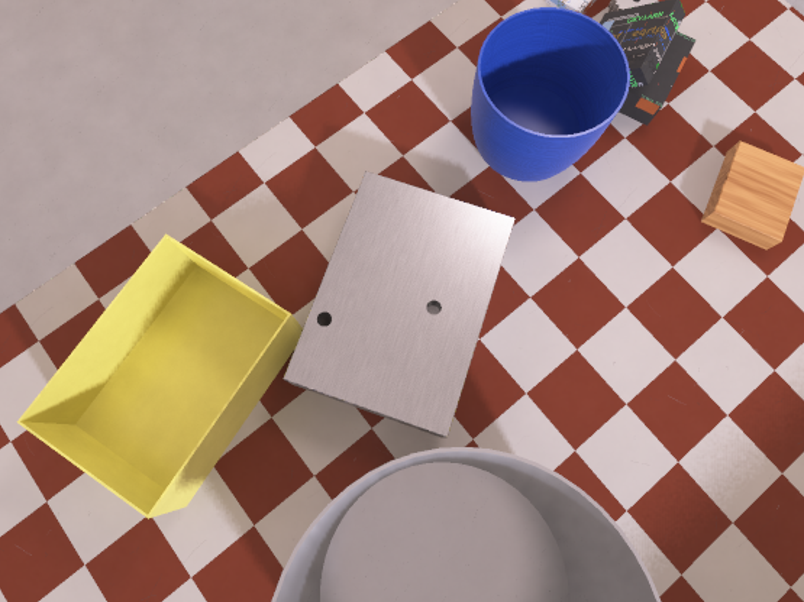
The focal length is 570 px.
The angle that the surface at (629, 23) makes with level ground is 44 degrees.
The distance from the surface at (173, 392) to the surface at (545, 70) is 429 mm.
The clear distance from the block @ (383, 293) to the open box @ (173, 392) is 6 mm.
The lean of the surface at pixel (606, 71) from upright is 2 degrees.
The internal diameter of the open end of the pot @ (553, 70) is 113 mm.
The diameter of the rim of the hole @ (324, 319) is 12 mm.
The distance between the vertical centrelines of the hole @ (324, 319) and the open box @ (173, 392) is 119 mm.
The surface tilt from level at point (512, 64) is 82 degrees.
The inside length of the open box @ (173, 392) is 159 mm.
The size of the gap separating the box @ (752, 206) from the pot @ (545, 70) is 118 mm.
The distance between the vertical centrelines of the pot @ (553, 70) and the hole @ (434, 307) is 199 mm.
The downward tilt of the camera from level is 76 degrees.
